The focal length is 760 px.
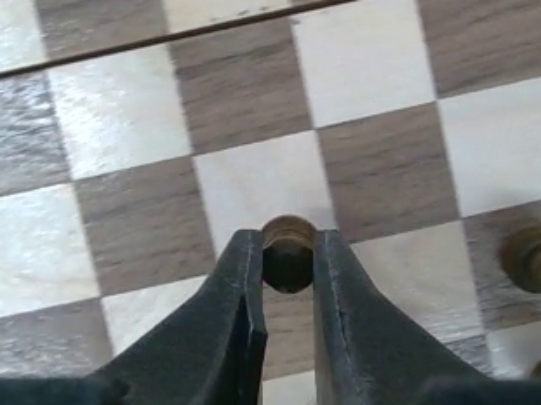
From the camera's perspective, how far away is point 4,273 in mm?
192

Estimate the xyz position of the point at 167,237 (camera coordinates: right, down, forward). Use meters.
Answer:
(-0.025, 0.008, 0.189)

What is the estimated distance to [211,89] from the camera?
0.607 feet

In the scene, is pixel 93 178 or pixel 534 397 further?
pixel 93 178

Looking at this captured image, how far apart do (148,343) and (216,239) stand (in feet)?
0.322

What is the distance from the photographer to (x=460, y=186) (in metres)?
0.186

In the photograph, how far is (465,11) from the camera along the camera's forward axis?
18.1 cm

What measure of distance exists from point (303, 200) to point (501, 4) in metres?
0.068

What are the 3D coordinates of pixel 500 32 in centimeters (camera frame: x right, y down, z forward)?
(5.6, -4.2, 18.1)

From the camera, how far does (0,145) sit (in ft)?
0.617

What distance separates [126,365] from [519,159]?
13.0 centimetres

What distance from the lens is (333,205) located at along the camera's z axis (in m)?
0.187

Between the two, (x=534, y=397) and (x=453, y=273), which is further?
(x=453, y=273)

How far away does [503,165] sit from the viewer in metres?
0.185

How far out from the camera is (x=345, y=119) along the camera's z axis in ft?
0.606

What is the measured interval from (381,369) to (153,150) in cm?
11.8

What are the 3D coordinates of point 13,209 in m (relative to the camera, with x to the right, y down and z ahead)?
(-0.064, 0.002, 0.190)

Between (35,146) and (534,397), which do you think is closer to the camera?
(534,397)

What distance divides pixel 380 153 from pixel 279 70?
0.105 feet

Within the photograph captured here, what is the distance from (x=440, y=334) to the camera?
19.0 cm

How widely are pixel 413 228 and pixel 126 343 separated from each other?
77 millimetres
